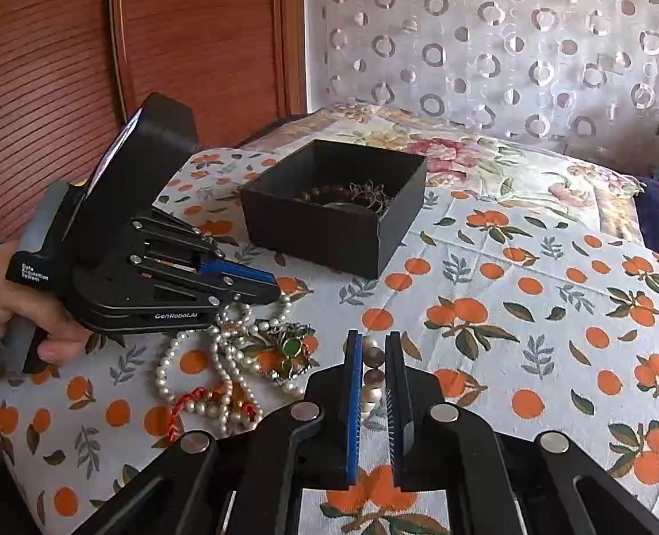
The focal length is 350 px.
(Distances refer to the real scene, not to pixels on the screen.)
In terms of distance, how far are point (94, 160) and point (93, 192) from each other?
924 millimetres

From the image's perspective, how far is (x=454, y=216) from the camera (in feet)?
1.121

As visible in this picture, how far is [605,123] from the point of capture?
4.656 feet

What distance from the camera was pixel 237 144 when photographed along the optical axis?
49.43 inches

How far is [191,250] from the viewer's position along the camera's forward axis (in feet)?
0.771

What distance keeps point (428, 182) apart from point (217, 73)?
0.806 meters

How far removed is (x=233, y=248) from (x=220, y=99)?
1.013 meters

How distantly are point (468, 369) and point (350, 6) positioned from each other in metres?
2.348

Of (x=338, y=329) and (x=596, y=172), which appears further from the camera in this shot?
(x=596, y=172)

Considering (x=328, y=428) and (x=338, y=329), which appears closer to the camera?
(x=328, y=428)

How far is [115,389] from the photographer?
0.676ft

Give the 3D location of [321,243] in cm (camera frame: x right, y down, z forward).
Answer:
(-0.7, -1.9, 27.8)

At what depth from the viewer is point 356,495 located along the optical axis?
15.3cm

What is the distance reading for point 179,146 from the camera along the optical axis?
13.3 cm

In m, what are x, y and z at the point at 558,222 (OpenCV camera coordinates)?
(0.243, -0.048, 0.321)

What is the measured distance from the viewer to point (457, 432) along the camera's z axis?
71mm

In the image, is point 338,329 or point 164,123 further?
point 338,329

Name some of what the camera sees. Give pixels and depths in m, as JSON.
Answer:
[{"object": "bedspread", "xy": [548, 328], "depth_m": 0.221}]
